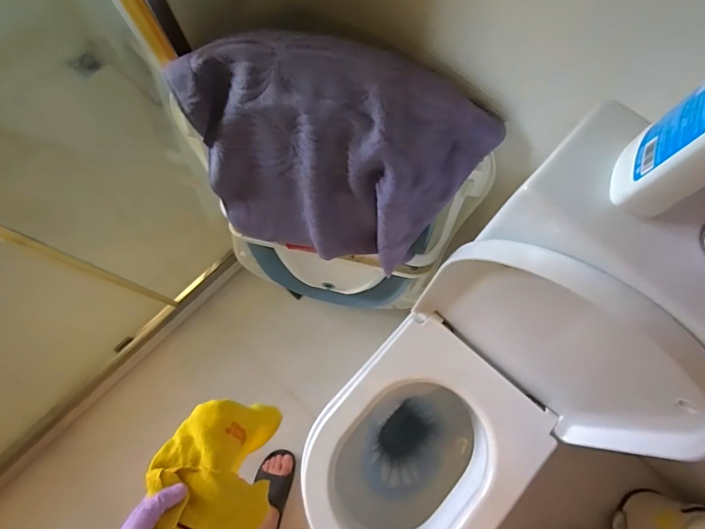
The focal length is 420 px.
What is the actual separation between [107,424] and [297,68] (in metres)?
1.166

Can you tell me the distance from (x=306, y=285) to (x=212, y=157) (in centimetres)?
49.0

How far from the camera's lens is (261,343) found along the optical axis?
125.3cm

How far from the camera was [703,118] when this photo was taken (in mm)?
297

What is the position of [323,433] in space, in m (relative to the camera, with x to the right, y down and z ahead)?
(-0.053, 0.306, 0.754)

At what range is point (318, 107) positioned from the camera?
55.8cm

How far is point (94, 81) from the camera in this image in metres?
1.439

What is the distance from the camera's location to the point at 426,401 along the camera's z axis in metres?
0.966

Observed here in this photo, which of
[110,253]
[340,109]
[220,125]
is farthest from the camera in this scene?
[110,253]

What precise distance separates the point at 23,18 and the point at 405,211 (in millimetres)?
1357

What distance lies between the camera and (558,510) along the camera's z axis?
113.1cm

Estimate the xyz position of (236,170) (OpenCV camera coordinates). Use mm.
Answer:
(-199, -160, 713)

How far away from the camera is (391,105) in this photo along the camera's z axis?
53.6 cm

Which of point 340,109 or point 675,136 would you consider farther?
point 340,109

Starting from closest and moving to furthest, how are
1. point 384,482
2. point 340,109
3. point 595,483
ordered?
point 340,109, point 384,482, point 595,483

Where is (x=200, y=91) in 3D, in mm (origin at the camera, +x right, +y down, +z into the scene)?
(-213, -242, 586)

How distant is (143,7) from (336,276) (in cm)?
68.6

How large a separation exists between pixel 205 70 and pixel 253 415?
47.4 centimetres

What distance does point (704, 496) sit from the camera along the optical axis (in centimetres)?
93.8

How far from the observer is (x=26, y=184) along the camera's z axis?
1412 mm

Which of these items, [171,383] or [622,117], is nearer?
[622,117]

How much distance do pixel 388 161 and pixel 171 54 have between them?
348 mm

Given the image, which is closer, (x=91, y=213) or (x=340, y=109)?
(x=340, y=109)
